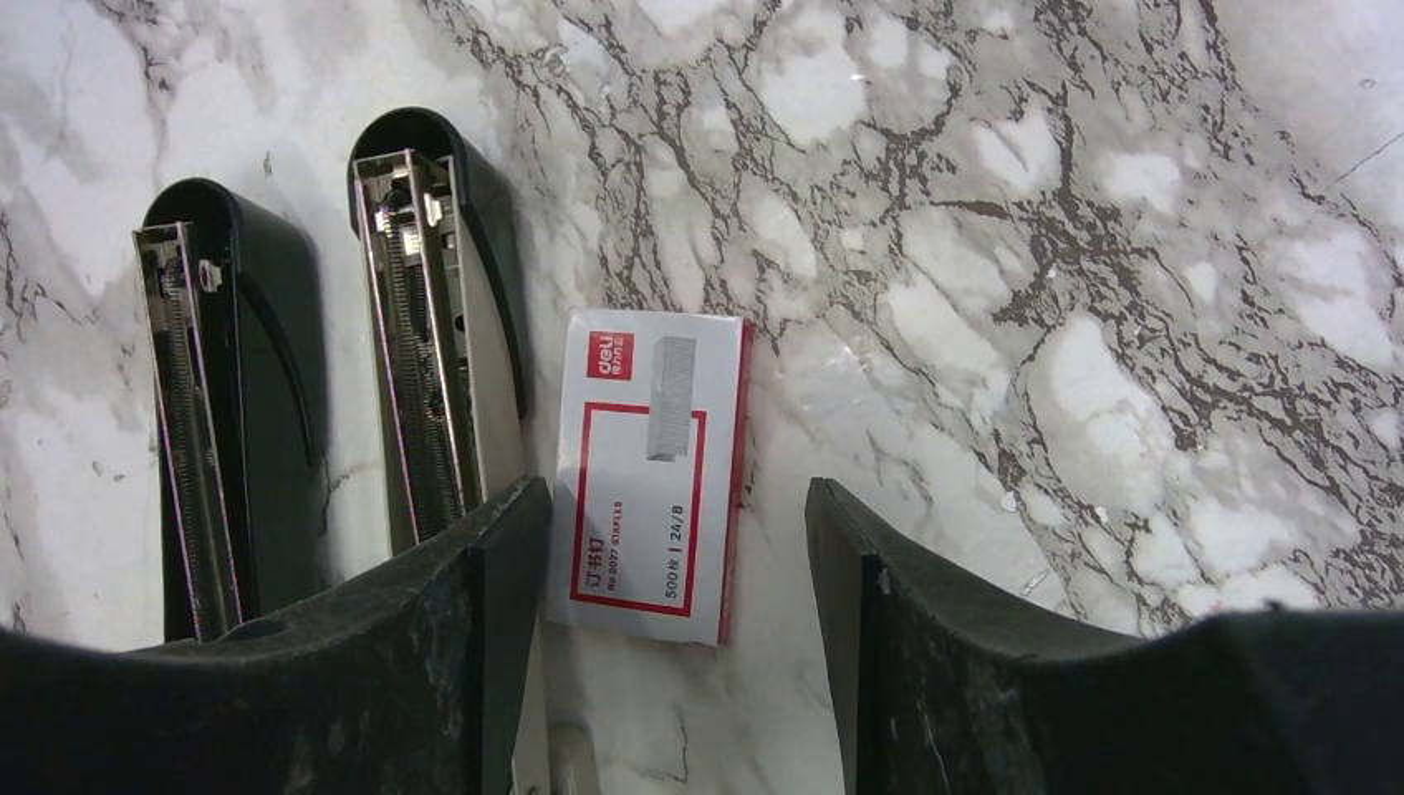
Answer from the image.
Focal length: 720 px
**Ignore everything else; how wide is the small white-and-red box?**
Roughly 4.0 cm.

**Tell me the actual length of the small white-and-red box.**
Roughly 6.9 cm.

